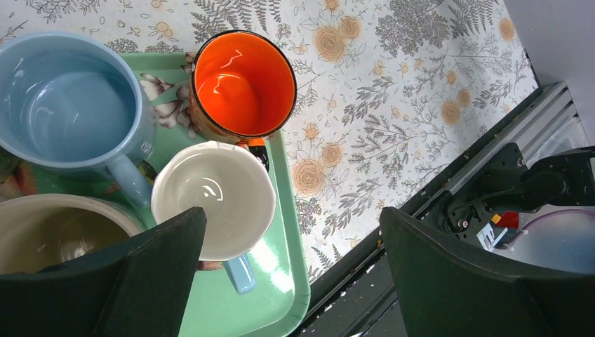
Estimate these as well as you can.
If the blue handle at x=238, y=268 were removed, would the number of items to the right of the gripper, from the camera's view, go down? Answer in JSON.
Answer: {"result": "no"}
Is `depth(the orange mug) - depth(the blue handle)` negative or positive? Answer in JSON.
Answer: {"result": "positive"}
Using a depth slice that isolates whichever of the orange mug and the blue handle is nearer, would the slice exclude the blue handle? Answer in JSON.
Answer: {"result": "no"}
